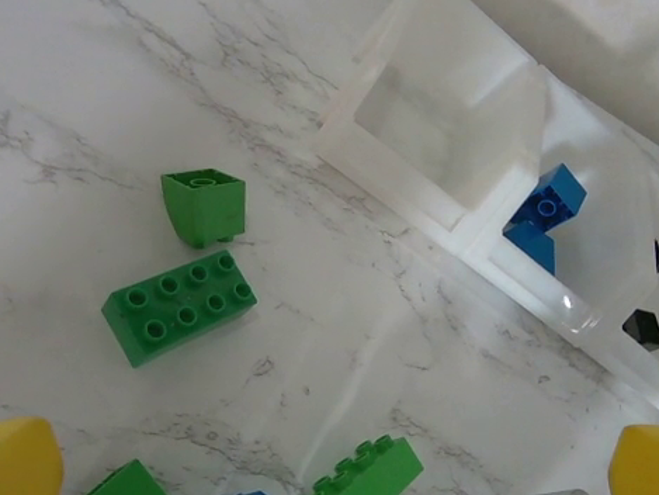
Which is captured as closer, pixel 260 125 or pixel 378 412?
pixel 378 412

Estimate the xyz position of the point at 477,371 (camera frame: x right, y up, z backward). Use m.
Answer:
(0.098, -0.083, -0.361)

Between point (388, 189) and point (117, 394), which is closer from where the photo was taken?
point (117, 394)

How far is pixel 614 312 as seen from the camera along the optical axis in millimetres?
383

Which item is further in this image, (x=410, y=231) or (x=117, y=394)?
(x=410, y=231)

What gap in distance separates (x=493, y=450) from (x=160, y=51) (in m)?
0.321

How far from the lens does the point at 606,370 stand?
0.443 metres

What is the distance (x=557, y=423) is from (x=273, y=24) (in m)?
0.353

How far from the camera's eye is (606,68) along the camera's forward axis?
67.6 cm

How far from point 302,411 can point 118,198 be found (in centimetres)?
14.3

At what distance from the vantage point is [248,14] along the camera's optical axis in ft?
1.308

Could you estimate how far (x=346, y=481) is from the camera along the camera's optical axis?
243 millimetres

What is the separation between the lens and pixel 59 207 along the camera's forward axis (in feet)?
0.853

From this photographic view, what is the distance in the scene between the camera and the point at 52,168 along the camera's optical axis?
267 mm

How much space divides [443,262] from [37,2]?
0.294m

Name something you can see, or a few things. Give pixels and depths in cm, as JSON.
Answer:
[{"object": "containers", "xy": [444, 128], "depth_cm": 46.6}, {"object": "legos", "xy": [180, 307], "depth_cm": 24.3}]

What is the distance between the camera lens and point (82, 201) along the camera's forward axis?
0.876 feet

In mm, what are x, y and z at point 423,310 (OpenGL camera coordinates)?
(62, -41, -360)
